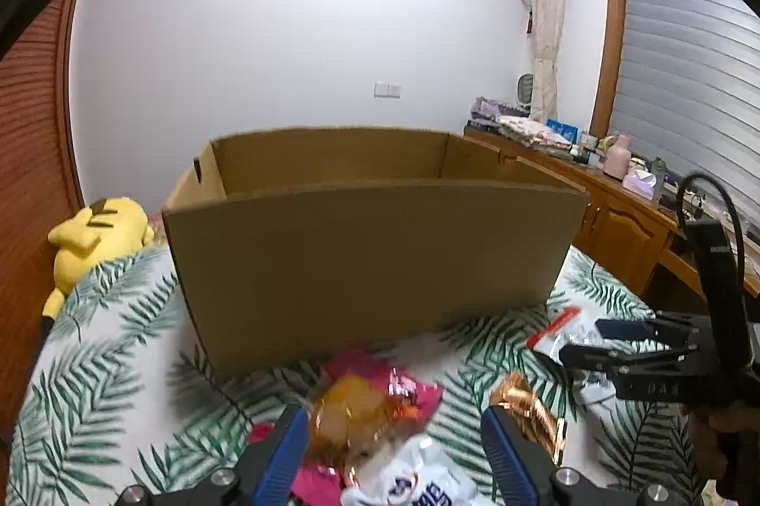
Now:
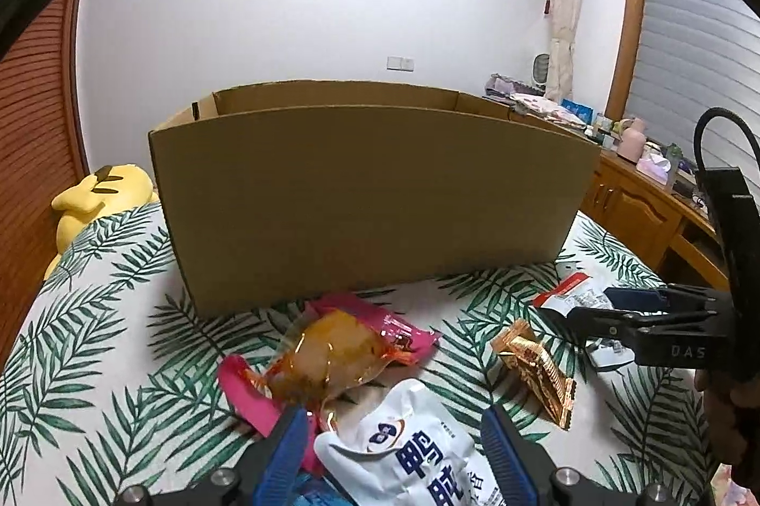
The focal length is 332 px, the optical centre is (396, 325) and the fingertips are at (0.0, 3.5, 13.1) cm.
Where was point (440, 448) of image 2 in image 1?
[449, 495]
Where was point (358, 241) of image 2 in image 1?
[364, 306]
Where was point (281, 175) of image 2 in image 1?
[293, 254]
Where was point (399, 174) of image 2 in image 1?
[402, 246]
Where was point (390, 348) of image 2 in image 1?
[398, 405]
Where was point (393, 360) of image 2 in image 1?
[403, 416]
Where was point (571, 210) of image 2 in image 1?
[560, 256]
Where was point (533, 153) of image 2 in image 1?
[524, 212]
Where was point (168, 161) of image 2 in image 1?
[183, 240]
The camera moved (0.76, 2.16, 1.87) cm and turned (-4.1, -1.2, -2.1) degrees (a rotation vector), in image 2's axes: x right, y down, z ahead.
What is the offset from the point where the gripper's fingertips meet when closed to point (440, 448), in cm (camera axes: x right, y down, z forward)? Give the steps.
In image 1: (449, 495)
Lens distortion: too large to triangulate
Depth ≈ 12.6 cm
Right of the camera ≈ 1.8 cm
Down from the camera ≈ 5.0 cm
Offset = (right, down, depth) - fingertips = (1.8, 5.0, 12.6) - (0.0, 3.5, 13.1) = (1.8, 1.5, -0.5) cm
Between the fingers? maybe
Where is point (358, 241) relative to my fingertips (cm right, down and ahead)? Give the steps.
In image 1: (364, 306)
Lens distortion: small
With the camera's turn undone = (364, 306) rotated by (4.1, 1.2, 2.1) degrees = (372, 281)
Parallax in y = 281 - 241 = 40 px
Pixels from centre = 281 - 325 = -44 px
Depth = (focal length × move down - pixels from centre × move ahead) / parallax = (332 × 2.16 - (-44) × 1.87) / 40 = (717.12 - (-82.28)) / 40 = 799.4 / 40 = 20.0 cm
Right of the camera ≈ -2.4 cm
Down from the camera ≈ -5.2 cm
Offset = (right, down, depth) - fingertips = (-2.4, -5.2, 20.0) - (0.0, 3.5, 13.1) = (-2.4, -8.7, 6.9) cm
Between the fingers? no
